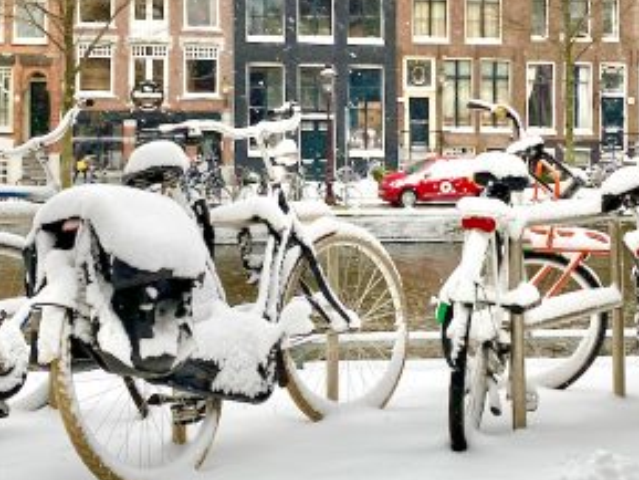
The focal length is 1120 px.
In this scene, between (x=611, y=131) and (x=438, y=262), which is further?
(x=611, y=131)

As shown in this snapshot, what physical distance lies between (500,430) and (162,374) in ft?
4.31

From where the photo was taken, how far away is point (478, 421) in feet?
12.6

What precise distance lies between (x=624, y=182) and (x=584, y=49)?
2824cm

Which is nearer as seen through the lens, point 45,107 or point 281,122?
point 281,122

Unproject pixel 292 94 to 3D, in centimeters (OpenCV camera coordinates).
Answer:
(-79, -433, 3314)

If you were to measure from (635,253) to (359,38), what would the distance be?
2967cm

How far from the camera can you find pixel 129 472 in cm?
330

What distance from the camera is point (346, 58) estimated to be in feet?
108

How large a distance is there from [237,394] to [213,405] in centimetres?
11

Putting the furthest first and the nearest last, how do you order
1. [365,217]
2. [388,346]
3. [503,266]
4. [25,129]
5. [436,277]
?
1. [25,129]
2. [365,217]
3. [436,277]
4. [388,346]
5. [503,266]

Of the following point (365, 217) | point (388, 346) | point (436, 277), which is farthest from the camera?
point (365, 217)

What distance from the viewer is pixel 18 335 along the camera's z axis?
346 centimetres

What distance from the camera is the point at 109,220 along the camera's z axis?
3.16 meters

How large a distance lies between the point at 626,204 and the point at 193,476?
71.2 inches

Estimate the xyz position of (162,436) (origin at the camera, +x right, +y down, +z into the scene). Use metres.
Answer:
(-0.53, 0.66, 3.90)

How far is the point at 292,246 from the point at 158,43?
96.6 ft

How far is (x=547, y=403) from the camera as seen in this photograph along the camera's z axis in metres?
4.44

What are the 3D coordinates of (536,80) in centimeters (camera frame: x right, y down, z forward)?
(656, -481, 3360)

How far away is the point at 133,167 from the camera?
3634mm

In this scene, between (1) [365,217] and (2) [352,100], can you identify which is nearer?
(1) [365,217]

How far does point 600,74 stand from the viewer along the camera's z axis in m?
33.4

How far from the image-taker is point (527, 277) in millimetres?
4688
